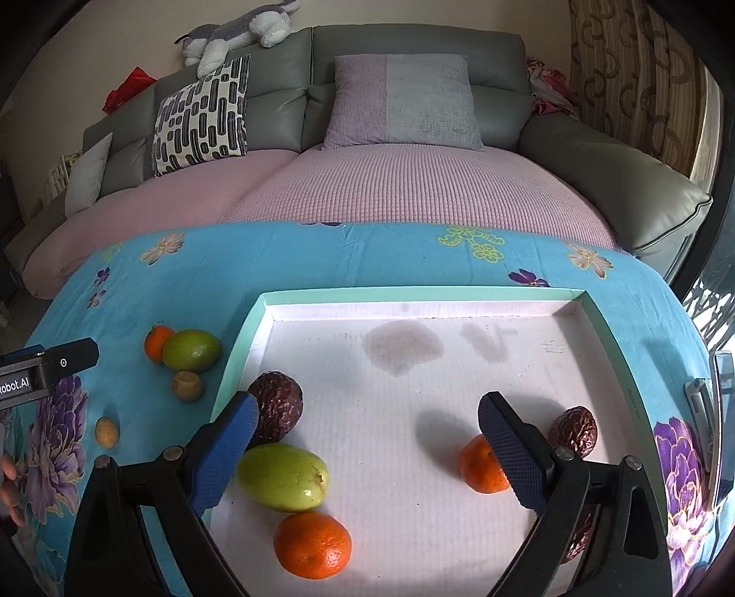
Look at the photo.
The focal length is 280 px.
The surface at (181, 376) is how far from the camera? around 18.1 cm
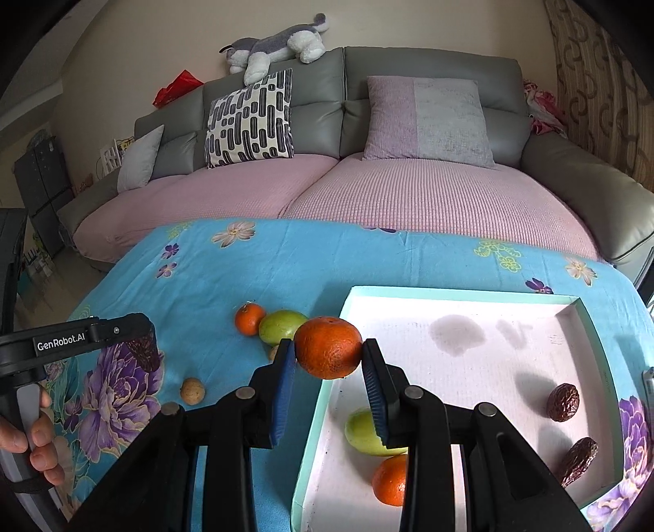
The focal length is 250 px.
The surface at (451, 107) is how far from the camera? around 54.3 cm
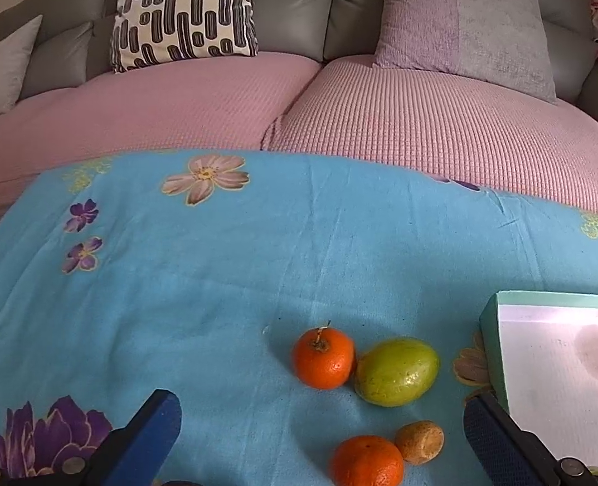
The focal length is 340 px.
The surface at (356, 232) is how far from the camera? around 26.3 cm
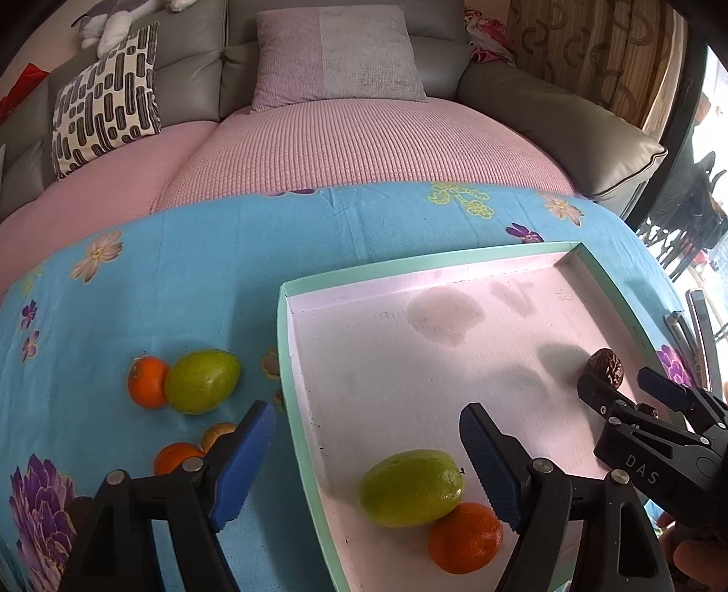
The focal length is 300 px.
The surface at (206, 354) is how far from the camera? around 15.4 cm
